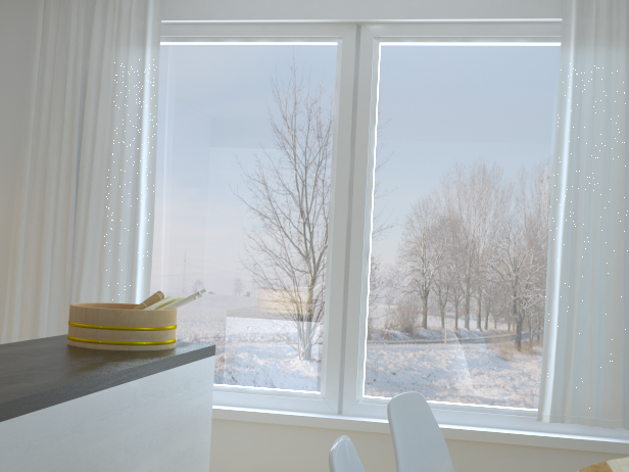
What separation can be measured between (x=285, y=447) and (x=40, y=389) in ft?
8.01

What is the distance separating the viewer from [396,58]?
4437 mm

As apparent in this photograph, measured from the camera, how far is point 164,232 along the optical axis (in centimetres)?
462

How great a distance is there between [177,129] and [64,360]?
217 cm

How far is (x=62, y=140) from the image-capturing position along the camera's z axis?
4.56m

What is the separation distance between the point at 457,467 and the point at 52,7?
9.99 ft

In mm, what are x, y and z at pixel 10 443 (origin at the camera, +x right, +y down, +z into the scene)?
(-648, 443, 1916)

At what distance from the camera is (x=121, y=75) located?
4515mm

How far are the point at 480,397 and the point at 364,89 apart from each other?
1587 mm

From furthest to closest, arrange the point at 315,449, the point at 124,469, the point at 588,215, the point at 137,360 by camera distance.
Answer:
the point at 315,449, the point at 588,215, the point at 137,360, the point at 124,469

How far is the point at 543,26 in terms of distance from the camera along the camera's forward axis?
428 cm

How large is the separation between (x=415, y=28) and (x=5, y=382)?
2.89m

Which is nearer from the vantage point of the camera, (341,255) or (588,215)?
(588,215)

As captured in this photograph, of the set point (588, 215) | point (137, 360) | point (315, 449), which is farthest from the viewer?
point (315, 449)

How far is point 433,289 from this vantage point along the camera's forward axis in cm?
436

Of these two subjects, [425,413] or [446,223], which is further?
[446,223]

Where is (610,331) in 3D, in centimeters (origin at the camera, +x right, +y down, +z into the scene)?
(131, 42, 401)

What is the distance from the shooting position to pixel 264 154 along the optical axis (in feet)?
14.9

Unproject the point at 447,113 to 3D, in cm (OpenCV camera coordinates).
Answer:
(64, -59, 438)

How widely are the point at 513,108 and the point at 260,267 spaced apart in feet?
4.75

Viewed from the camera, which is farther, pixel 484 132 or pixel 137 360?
pixel 484 132

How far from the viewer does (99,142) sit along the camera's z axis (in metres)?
4.51

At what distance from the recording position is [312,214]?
4.48 m
